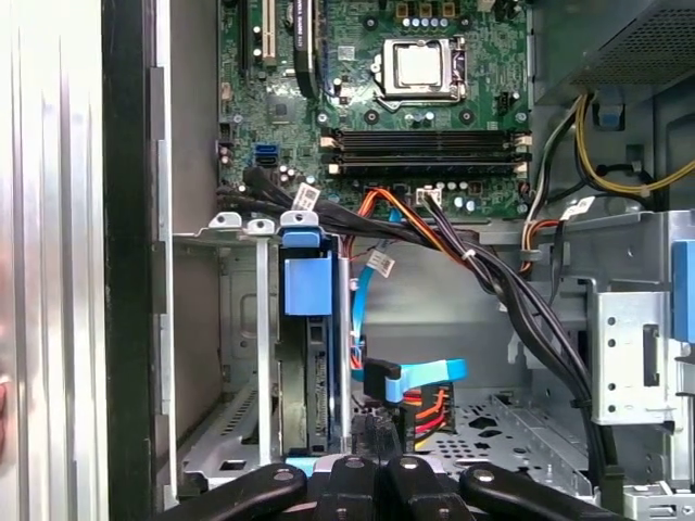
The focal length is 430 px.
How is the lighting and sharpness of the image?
Brightly lit and mostly clear
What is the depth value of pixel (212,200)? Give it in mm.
The camera sees pixel (212,200) at a depth of 318 mm.
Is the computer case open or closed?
The case is open, with its insides exposed.
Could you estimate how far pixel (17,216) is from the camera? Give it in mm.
From the viewpoint of this photo, pixel (17,216) is 355 mm away.
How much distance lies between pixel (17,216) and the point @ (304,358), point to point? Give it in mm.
From pixel (17,216) to the point @ (304,358) it is 308 mm.
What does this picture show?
It shows the inside of a desktop computer, with a green circuit board at the top, bundles of cables across the middle, and a black gripper at the bottom edge.
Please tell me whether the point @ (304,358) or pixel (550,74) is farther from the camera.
Of the point @ (304,358) and pixel (550,74), the one sitting further away is pixel (550,74).
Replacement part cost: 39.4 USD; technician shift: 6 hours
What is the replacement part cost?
The replacement part cost is 39.4 USD.
